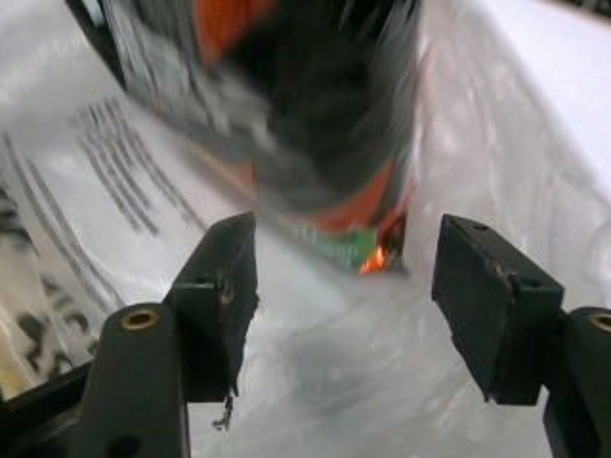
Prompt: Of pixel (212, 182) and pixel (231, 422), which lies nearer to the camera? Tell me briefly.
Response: Comparing pixel (212, 182) with pixel (231, 422), the nearer to the camera is pixel (231, 422).

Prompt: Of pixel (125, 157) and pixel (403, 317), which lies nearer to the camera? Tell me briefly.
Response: Comparing pixel (125, 157) with pixel (403, 317), the nearer to the camera is pixel (403, 317).

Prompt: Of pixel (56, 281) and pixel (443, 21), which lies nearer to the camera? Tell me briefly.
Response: Comparing pixel (56, 281) with pixel (443, 21), the nearer to the camera is pixel (56, 281).

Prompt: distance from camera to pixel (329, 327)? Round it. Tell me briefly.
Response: The z-distance from the camera to pixel (329, 327) is 17 centimeters.

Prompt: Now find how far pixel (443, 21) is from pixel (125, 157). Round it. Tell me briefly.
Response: The distance of pixel (125, 157) from pixel (443, 21) is about 27 centimeters.

